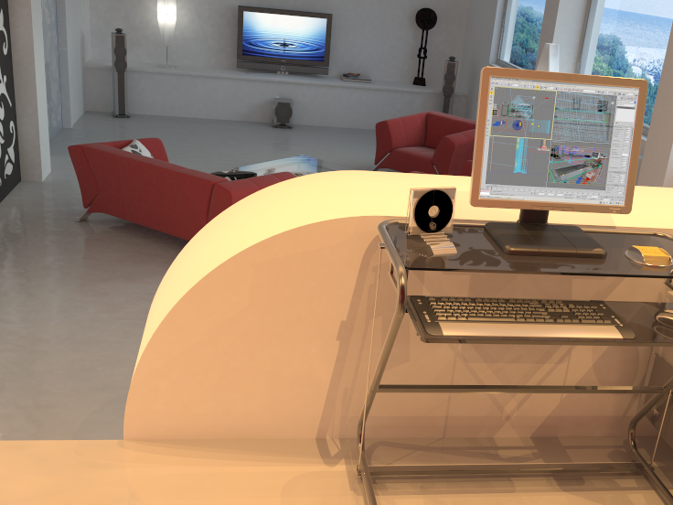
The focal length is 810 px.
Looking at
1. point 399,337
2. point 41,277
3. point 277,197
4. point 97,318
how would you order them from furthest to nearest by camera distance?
point 41,277
point 97,318
point 277,197
point 399,337

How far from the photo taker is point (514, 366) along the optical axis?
99.1 inches

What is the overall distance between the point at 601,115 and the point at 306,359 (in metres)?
1.09

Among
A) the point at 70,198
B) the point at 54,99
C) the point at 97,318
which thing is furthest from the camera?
the point at 54,99

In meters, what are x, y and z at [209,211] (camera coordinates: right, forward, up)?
(-0.97, 6.33, 0.31)

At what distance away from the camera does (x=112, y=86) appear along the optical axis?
38.5 feet

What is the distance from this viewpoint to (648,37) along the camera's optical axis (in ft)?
23.1

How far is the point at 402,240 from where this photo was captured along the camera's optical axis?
213 centimetres

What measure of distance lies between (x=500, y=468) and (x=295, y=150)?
8.51 m

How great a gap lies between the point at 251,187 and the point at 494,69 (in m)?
4.37

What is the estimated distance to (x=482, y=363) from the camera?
250 centimetres

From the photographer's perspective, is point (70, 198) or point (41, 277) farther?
point (70, 198)

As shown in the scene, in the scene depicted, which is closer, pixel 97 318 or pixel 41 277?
pixel 97 318

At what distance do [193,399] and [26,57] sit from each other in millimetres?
6477

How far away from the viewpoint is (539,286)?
2.43 metres

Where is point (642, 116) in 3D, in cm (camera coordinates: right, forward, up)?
(82, 213, 36)

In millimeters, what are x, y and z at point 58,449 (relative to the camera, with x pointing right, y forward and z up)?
(-809, 2393, -575)

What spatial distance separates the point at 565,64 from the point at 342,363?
6909 millimetres

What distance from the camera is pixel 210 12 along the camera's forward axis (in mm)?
12090

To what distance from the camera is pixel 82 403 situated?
450 centimetres

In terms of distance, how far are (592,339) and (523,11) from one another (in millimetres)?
9194

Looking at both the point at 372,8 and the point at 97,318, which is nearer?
the point at 97,318

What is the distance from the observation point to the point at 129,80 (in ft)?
38.5
